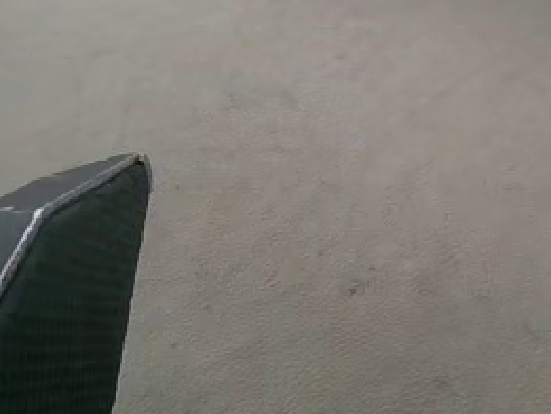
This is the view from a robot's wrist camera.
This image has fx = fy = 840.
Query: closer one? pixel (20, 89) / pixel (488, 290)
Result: Pixel (488, 290).
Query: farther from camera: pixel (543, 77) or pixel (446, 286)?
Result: Pixel (543, 77).
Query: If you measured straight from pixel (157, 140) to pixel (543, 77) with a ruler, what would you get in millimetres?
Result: 66 mm.
